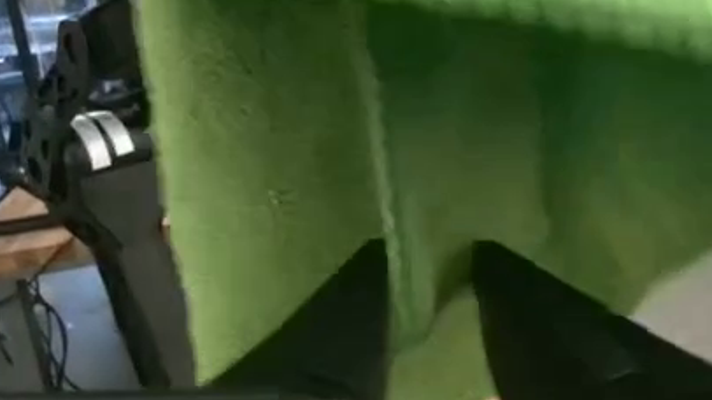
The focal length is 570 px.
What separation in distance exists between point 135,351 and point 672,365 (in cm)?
39.8

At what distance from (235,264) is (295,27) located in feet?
0.145

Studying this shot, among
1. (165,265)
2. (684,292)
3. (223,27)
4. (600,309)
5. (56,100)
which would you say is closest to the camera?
(600,309)

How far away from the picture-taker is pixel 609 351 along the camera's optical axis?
6.5cm

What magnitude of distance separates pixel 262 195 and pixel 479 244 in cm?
4.1

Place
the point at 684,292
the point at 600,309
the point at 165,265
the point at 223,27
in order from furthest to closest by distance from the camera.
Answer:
the point at 684,292, the point at 165,265, the point at 223,27, the point at 600,309

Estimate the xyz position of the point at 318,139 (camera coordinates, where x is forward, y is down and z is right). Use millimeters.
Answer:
(104, -11, -7)

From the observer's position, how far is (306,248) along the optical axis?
0.107 m

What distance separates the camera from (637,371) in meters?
0.061

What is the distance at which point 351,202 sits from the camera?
0.106 m

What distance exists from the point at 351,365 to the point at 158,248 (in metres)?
0.360

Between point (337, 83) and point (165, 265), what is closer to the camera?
point (337, 83)

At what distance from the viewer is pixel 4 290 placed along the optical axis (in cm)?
137.3

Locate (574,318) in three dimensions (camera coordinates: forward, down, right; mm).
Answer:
(73, 15, 28)

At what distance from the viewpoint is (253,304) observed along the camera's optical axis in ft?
0.360

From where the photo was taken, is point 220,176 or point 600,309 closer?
point 600,309

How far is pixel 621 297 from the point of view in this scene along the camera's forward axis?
0.116 metres

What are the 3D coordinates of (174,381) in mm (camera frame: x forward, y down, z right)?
(400, 122, -121)

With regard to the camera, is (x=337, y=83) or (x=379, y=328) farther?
(x=337, y=83)

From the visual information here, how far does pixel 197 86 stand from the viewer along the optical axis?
0.100 metres

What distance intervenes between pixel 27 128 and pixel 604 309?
372mm

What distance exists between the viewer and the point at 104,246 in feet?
1.225

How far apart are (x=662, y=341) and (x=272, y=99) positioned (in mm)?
71
